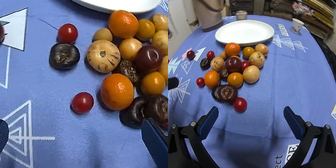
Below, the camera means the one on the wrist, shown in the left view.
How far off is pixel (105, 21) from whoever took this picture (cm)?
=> 27.9 centimetres or so.
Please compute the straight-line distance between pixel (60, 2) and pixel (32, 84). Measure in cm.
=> It comes to 16.5 centimetres.
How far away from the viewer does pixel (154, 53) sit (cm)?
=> Maybe 20.9 centimetres.
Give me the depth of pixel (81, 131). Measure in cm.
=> Roughly 20.9 centimetres.
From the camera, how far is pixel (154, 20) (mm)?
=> Pixel (154, 20) sits about 264 millimetres away.
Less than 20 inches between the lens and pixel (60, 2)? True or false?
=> True
